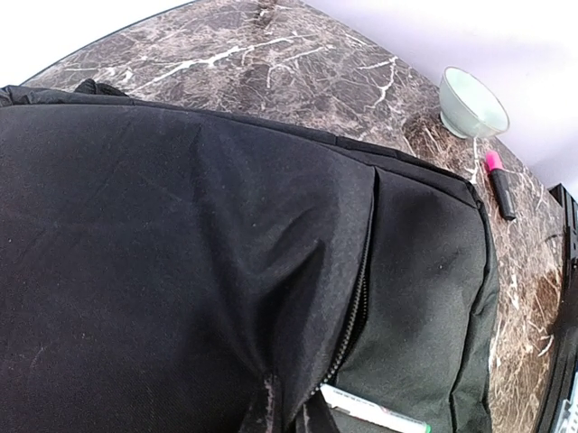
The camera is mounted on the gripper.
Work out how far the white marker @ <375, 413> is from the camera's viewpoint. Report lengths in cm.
13.5 centimetres
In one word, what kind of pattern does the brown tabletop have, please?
Marbled
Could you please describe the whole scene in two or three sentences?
A large black fabric bag with a zipper fills much of the view, resting on a brown marbled surface. Near the right side are a small pale green bowl and a black marker with a pink cap, and a white pen-like object with green on it lies at the bottom near the gripper. Part of a black object is visible at the right edge.
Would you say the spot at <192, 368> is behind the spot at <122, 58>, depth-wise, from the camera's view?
no
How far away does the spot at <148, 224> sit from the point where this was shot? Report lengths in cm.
14.7 centimetres
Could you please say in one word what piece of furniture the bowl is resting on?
Table
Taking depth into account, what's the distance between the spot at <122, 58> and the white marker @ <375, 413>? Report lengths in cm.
41.4 centimetres
